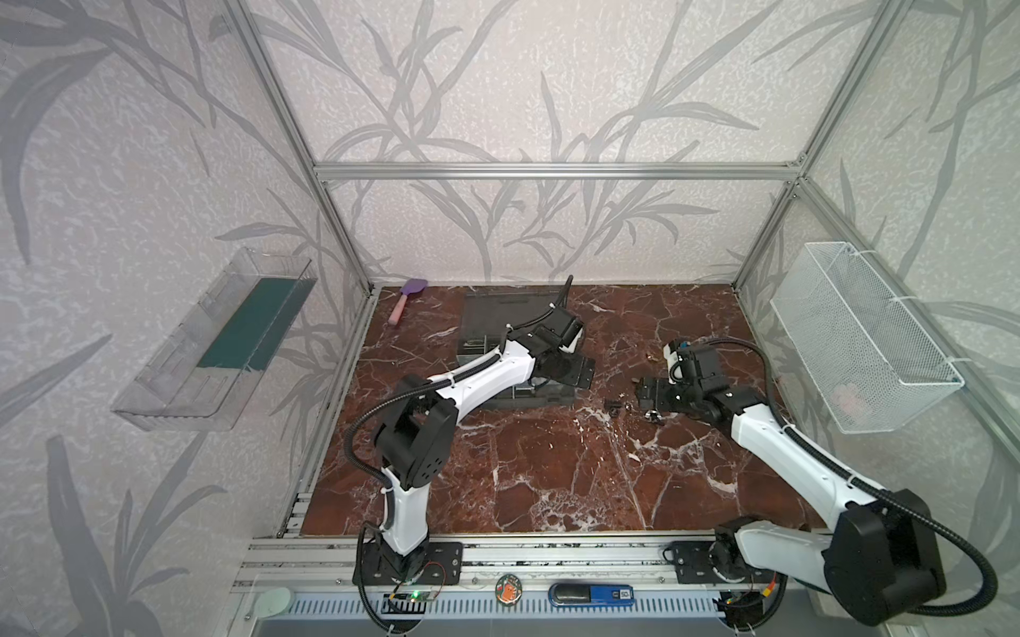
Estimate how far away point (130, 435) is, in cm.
55.4
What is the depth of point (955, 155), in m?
0.637
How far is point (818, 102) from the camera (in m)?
0.866
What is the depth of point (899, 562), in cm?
41.3
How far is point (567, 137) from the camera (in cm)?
92.9
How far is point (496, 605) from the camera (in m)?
0.715
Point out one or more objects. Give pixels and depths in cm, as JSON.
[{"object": "round orange badge", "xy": [509, 587], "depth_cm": 72.2}, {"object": "blue black usb device", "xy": [565, 593], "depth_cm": 67.3}, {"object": "aluminium frame crossbar", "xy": [758, 172], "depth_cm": 96.5}, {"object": "white wire mesh basket", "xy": [863, 377], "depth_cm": 78.7}, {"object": "purple pink brush", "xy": [414, 284], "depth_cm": 125.5}]
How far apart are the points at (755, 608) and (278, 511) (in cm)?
97.9
